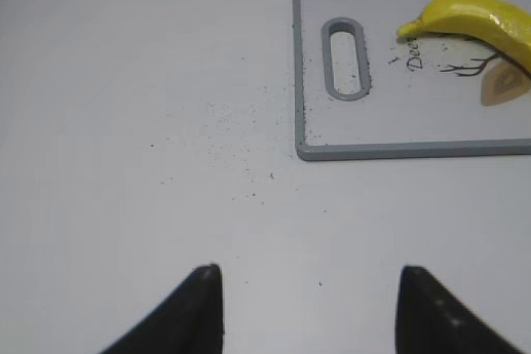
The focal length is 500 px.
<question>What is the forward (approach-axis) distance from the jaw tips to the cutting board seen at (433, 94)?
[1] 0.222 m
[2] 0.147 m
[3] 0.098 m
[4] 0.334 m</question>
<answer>4</answer>
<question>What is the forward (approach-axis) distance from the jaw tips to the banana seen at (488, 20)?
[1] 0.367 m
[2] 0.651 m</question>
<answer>1</answer>
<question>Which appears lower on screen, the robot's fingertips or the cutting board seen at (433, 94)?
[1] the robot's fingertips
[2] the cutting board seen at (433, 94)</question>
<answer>1</answer>
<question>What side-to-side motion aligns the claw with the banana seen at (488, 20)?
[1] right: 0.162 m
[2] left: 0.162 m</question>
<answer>1</answer>
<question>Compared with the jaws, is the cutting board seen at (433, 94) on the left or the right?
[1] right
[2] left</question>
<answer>1</answer>
